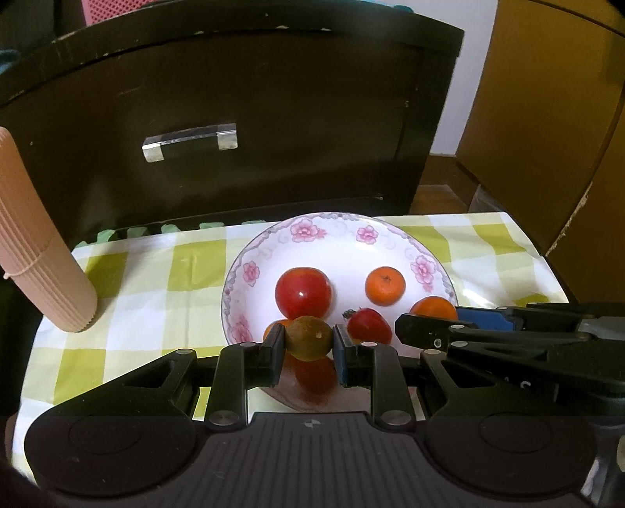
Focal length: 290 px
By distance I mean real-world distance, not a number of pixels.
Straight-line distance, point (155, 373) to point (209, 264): 19.5cm.
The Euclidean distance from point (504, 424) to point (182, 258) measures 28.2cm.
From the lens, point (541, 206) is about 54.8cm away.
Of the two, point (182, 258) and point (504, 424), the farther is point (182, 258).
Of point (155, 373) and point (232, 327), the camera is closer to point (155, 373).
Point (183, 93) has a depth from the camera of 21.1cm.
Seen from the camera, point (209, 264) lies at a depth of 26.7cm.
